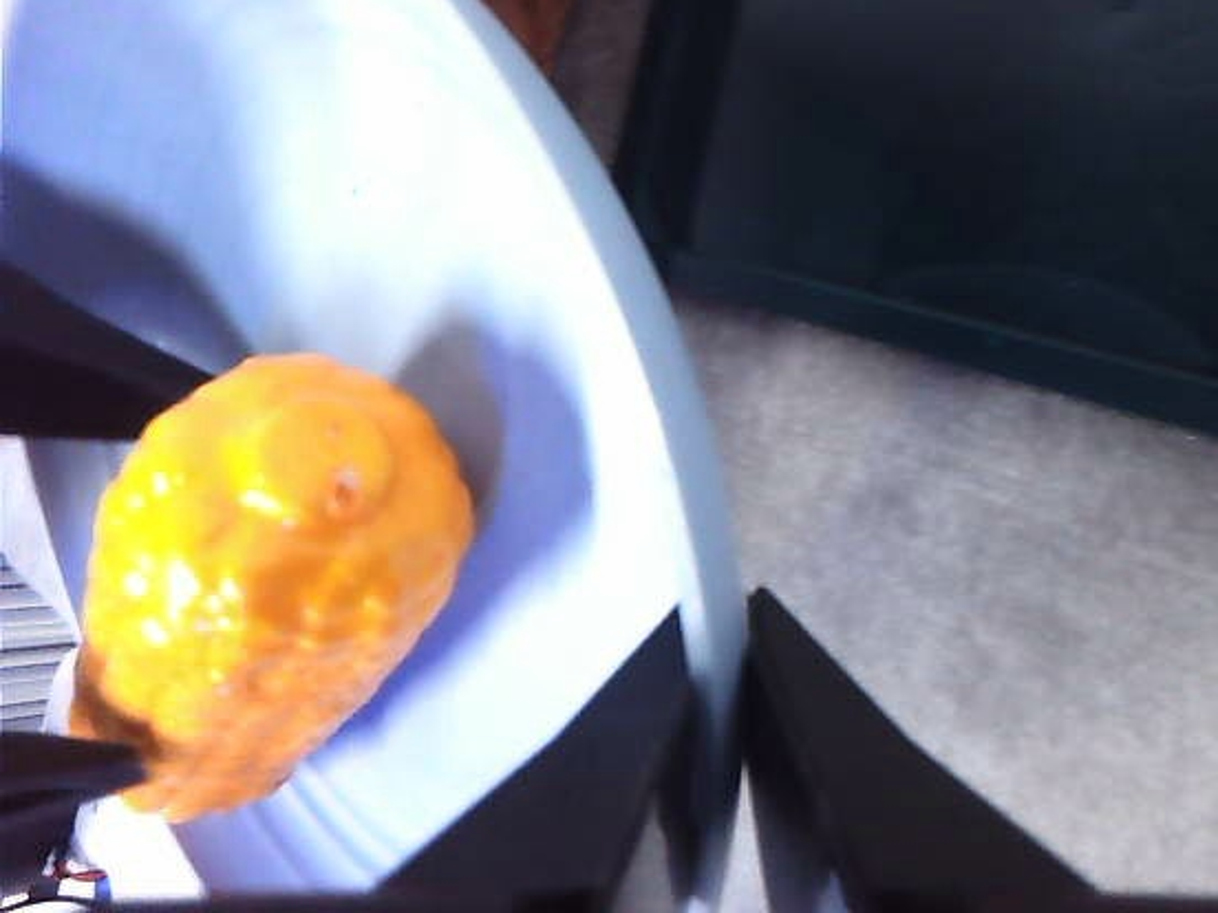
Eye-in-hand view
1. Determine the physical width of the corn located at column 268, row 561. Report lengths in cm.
Approx. 4.4 cm
